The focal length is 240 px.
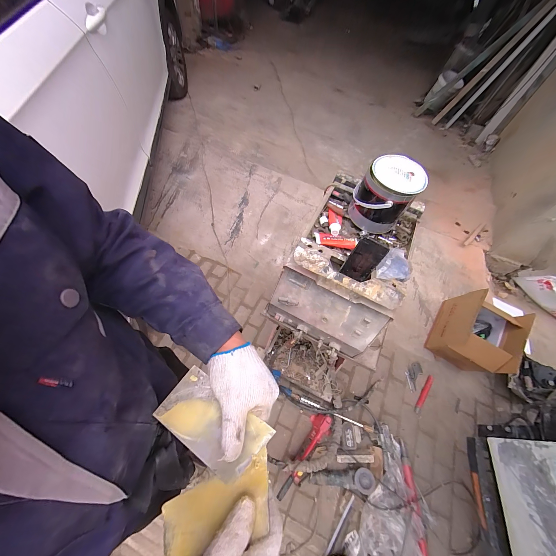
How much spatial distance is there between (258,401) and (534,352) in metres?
2.17

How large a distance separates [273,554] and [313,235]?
2.176 feet

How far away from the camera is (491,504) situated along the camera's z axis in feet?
2.58

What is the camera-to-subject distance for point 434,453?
1.25 m

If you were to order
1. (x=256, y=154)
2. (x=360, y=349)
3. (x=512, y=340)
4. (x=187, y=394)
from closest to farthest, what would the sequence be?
(x=187, y=394), (x=360, y=349), (x=512, y=340), (x=256, y=154)

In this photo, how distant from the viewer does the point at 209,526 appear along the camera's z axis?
10.02 inches

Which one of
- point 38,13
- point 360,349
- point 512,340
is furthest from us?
point 512,340

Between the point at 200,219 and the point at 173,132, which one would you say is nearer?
the point at 200,219

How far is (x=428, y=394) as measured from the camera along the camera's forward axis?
1371mm

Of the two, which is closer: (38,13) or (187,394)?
(187,394)

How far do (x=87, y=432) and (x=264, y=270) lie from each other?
152.0 cm

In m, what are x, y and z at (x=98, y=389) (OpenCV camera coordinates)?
(-0.157, 0.098, 0.211)

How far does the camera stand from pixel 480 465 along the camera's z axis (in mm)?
851

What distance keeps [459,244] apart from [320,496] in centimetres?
174.4

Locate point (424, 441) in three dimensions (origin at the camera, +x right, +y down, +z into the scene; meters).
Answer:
(0.773, 0.863, 1.268)

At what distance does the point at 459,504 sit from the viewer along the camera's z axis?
113.5 cm

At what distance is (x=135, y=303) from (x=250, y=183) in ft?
5.78

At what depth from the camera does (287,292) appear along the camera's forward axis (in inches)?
30.33

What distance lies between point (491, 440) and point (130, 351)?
3.825 feet

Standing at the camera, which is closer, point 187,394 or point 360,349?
point 187,394

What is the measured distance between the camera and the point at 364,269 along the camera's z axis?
0.66 meters

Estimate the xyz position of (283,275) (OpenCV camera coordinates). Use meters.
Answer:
(0.018, -0.007, 0.748)

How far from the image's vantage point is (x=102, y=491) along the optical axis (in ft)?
0.64
